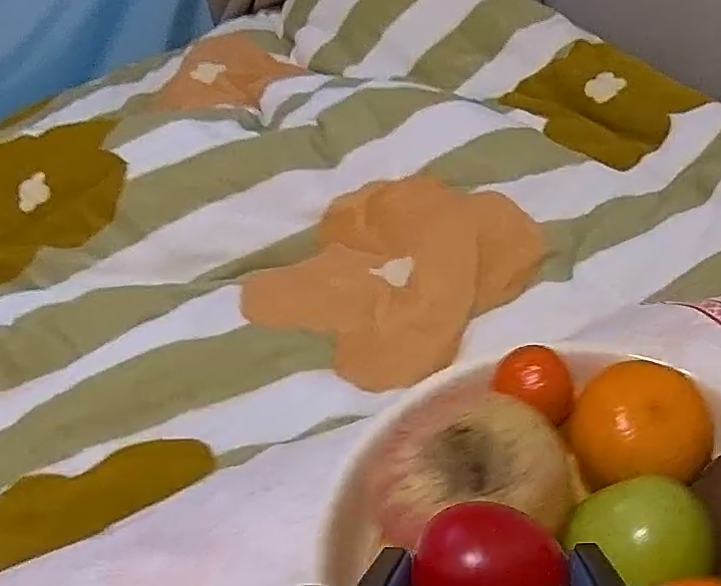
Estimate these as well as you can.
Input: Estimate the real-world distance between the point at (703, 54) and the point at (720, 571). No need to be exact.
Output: 1.03 m
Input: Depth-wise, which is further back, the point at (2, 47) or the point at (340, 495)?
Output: the point at (2, 47)
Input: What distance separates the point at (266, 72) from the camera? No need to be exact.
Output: 1.04 m
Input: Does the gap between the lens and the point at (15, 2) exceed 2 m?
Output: no
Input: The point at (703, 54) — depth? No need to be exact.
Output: 1.05 m
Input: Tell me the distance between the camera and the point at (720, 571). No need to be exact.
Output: 0.23 m
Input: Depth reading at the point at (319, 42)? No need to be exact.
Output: 1.08 m
